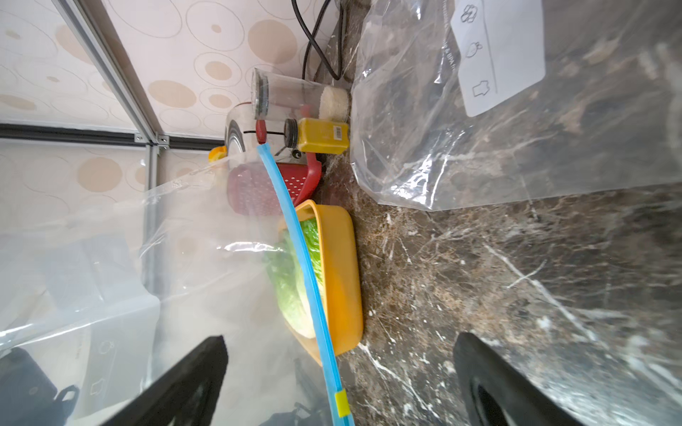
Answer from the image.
> From the gripper's fingertips, is the yellow bottle @ (313, 135) at most 0.2 metres away in a straight line?
No
> To reach the yellow bottle @ (313, 135), does the white label @ (498, 28) need to go left or right, judging by the image?
Left
> In comparison to the yellow bottle @ (313, 135), how is the white label @ (498, 28) placed relative to the camera: closer or farther?
Closer
